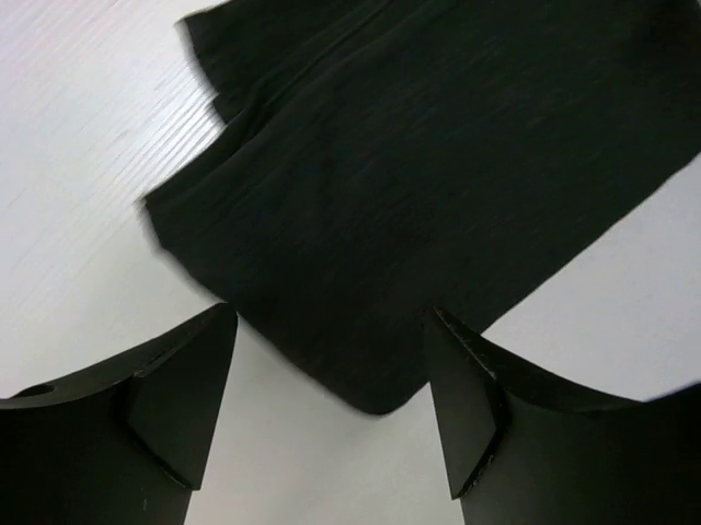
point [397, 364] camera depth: 28.3 cm.
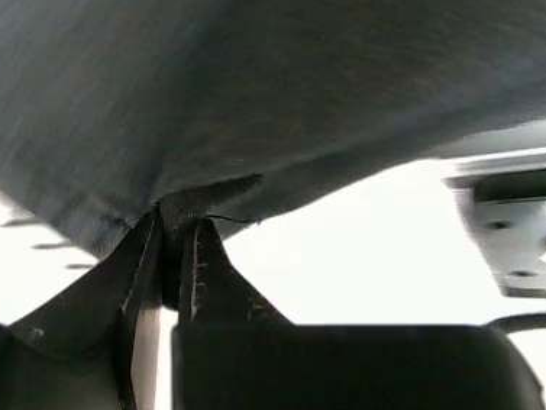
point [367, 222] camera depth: 22.1 cm.
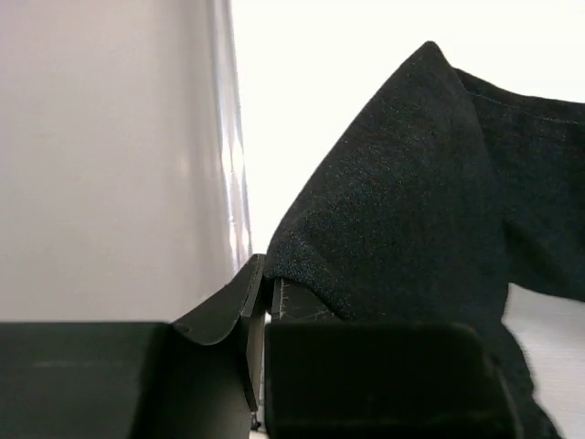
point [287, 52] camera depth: 43.2 cm.
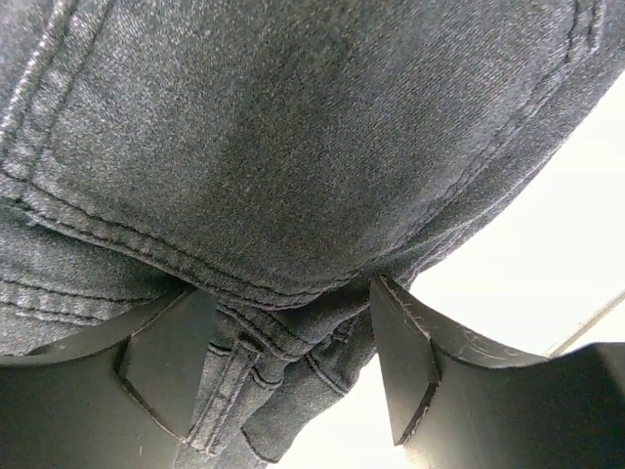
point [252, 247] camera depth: 12.0 cm.
